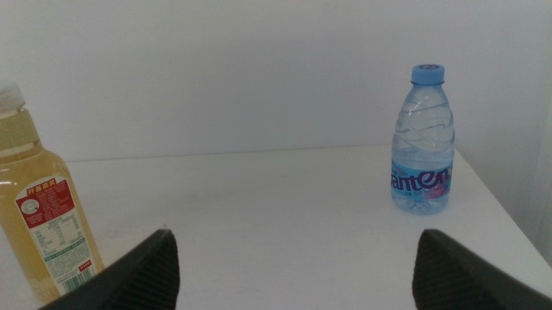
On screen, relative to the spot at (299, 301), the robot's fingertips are higher.
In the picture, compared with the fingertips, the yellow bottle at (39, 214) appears higher.
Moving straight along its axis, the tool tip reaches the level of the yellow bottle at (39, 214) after 17 cm.
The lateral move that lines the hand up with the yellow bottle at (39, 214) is 19 cm to the left.
